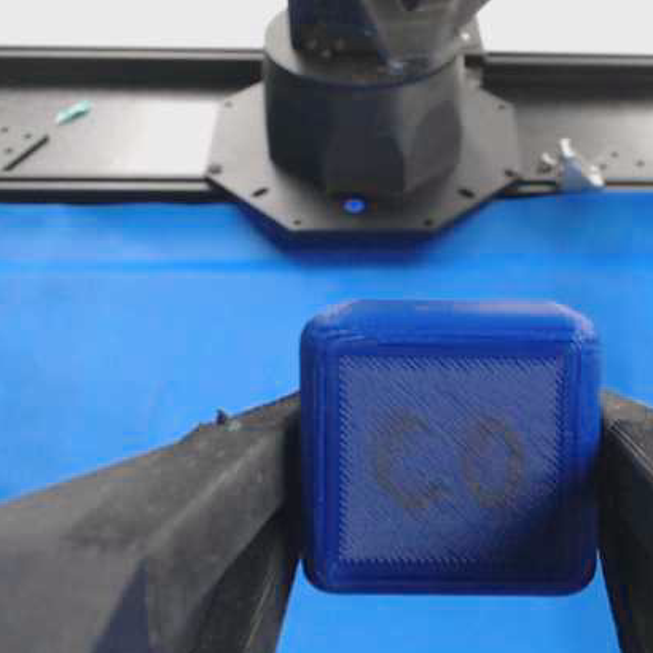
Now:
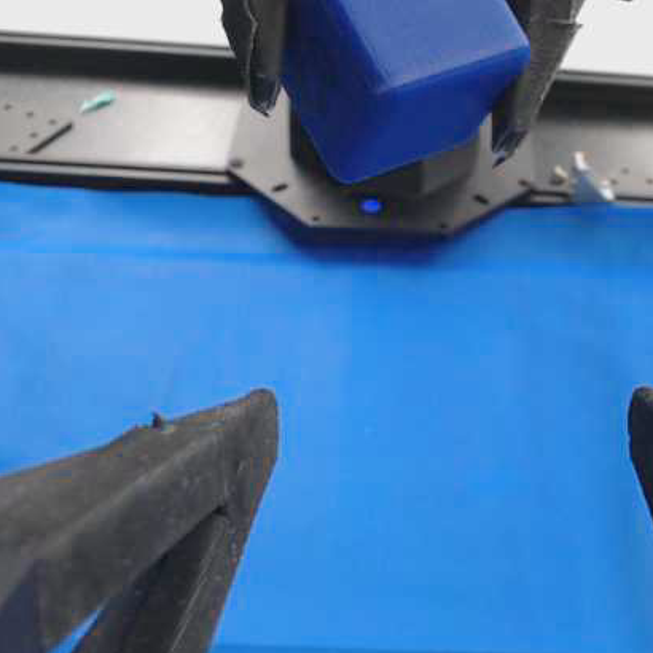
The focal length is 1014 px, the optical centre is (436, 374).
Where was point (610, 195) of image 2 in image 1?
[599, 180]
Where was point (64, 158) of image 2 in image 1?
[41, 173]
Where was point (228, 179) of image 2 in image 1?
[207, 186]
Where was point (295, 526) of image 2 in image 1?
hidden
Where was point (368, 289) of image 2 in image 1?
[354, 291]
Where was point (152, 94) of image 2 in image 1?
[128, 102]
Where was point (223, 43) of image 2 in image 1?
[200, 45]
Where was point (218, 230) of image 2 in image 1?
[199, 239]
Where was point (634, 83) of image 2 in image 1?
[620, 63]
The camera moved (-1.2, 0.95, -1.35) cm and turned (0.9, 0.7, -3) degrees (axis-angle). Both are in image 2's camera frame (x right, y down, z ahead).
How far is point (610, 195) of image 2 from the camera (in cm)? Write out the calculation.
Same point in image 1: (599, 180)
Lens distortion: small
With the camera's turn undone = (599, 180) rotated by (-0.9, -0.7, 3) degrees = (595, 205)
Parallax in x = 595 − 610 = -15 px
Pixels from centre = 595 − 436 = 159 px
Depth = (focal length × move right − pixels from centre × move ahead) ÷ parallax = (1014 × (-1.2) − 159 × (-1.35)) ÷ (-15) = (-1216.8 − (-214.65)) ÷ (-15) = -1002.15 ÷ (-15) = 66.8 cm
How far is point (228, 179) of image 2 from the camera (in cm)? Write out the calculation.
Same point in image 1: (207, 186)
Lens distortion: small
With the camera's turn undone = (207, 186) rotated by (-0.9, -0.7, 3) degrees = (204, 190)
Parallax in x = 204 − 228 = -24 px
Pixels from centre = 204 − 436 = -232 px
Depth = (focal length × move right − pixels from centre × move ahead) ÷ parallax = (1014 × (-1.2) − (-232) × (-1.35)) ÷ (-24) = (-1216.8 − 313.2) ÷ (-24) = -1530 ÷ (-24) = 63.8 cm
